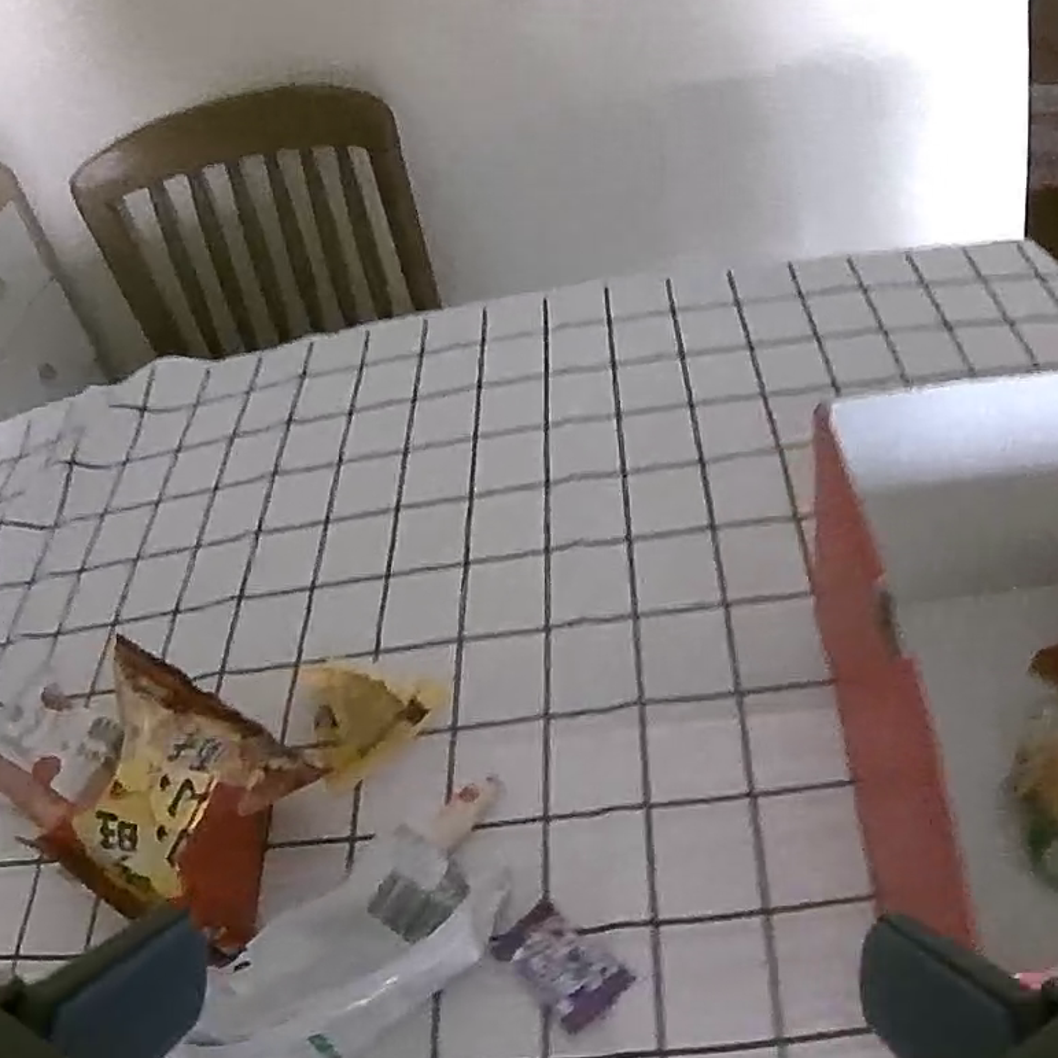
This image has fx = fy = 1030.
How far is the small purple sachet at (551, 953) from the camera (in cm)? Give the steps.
Actual span ≈ 4.4 cm
Edges: (517, 919), (608, 1011)
Span in pixels = sqrt((608 - 517)^2 + (1011 - 919)^2) = 129 px
Distance = focal length * actual span / span in pixels = 1030 * 4.4 / 129 = 35.1 cm
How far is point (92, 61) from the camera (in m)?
0.970
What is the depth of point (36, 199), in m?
1.104
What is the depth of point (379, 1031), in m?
0.327
